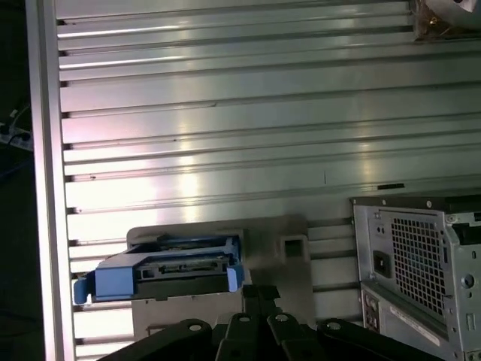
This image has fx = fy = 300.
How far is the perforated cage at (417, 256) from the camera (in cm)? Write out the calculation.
Physical size: about 7.4 cm
Opposite edges: (415, 220), (421, 305)
Apparent size = sqrt((421 - 415)^2 + (305 - 220)^2) = 85 px
Distance from the camera = focal length * physical size / apparent size = 300 * 7.4 / 85 = 26.1 cm
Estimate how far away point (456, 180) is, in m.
0.37
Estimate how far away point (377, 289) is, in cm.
32.3
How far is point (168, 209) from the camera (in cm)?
36.9
